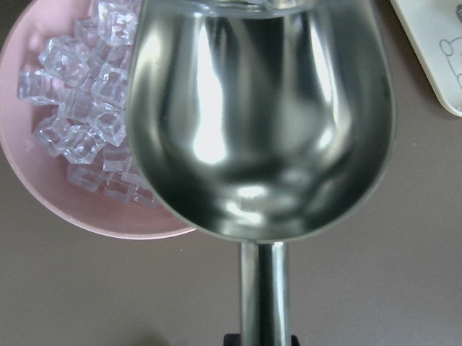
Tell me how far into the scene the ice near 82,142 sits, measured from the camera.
About 0.281 m
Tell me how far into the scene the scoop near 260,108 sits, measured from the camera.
About 0.161 m
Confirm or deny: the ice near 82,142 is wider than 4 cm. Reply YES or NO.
NO
